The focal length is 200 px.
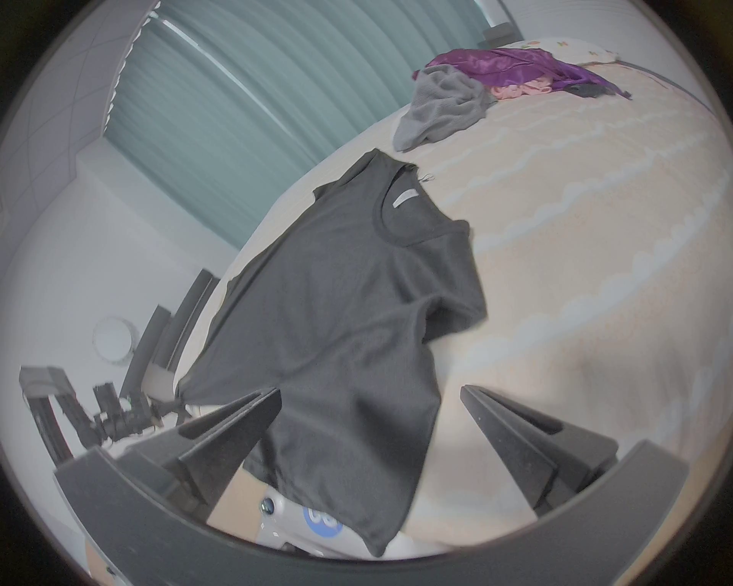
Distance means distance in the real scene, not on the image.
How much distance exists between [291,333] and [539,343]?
0.214 meters

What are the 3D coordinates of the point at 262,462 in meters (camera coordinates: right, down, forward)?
(-0.091, 0.150, 0.128)

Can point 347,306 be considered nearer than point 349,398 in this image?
No

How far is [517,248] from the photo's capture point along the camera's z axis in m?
0.114

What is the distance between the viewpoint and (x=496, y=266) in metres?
0.118

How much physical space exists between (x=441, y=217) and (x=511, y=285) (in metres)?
0.090

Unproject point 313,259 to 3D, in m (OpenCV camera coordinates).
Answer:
(-0.074, -0.046, 0.270)

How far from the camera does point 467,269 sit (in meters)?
0.123

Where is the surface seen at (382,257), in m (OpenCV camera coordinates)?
(0.015, -0.034, 0.184)

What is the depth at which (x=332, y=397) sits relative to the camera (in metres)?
0.125

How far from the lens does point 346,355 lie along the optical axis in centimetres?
14.3

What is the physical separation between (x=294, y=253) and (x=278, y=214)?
56.1cm

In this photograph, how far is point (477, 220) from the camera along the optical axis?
0.147 m

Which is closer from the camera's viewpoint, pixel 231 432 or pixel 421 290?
pixel 231 432

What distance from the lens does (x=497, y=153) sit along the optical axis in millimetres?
174

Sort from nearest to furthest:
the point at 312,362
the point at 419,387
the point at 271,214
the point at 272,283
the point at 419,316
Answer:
the point at 419,387 < the point at 419,316 < the point at 312,362 < the point at 272,283 < the point at 271,214

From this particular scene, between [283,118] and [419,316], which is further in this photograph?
[283,118]

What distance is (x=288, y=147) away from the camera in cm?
130.2

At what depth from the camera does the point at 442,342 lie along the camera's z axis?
0.114 metres

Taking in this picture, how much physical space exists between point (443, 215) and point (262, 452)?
0.883 ft

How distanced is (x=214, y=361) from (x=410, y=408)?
1.344 ft

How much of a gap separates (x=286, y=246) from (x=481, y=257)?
14.14 inches

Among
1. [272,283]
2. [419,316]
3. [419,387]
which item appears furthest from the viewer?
[272,283]
